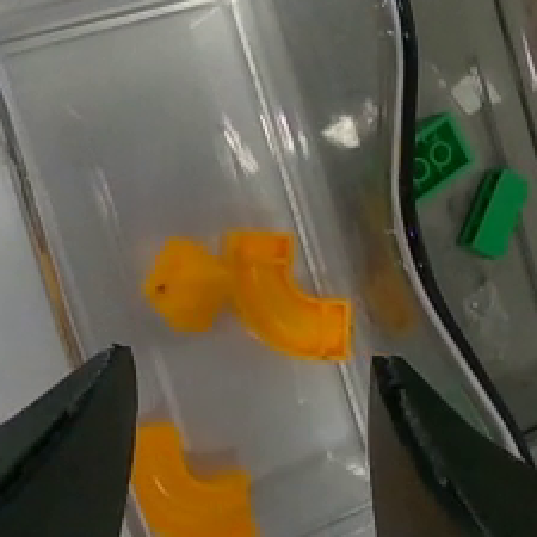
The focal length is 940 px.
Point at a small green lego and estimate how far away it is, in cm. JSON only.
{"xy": [492, 218], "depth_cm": 25.8}
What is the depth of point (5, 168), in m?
0.221
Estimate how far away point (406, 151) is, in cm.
20.1
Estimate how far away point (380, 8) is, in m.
0.186
